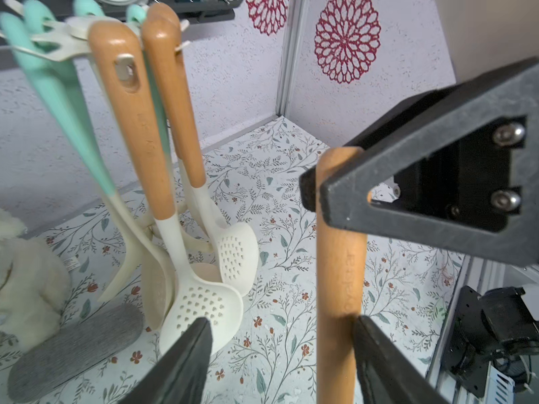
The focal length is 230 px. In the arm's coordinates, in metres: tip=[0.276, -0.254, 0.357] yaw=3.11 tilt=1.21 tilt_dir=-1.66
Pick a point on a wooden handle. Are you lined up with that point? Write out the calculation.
Wooden handle: pixel (113, 41)
Going straight down, the gripper lands at: (257, 393)
Error right in the image ≈ -0.091 m
Error up in the image ≈ 0.100 m
Image right, in the arm's axes = (cos(yaw), sin(yaw)) = (cos(3.11), sin(3.11)) = (-1.000, 0.032)
Image up, in the arm's axes = (-sin(yaw), cos(yaw)) = (-0.032, -1.000)
Move = error right × image right + error up × image up = -0.091 × (-1.000, 0.032) + 0.100 × (-0.032, -1.000) = (0.088, -0.103) m
Target = tip + move = (0.276, -0.254) + (0.088, -0.103) = (0.364, -0.357) m
Distance to move = √(0.088² + (-0.103)²) = 0.135 m
Lined up (within 0.02 m)? 0.135 ≥ 0.02, so no
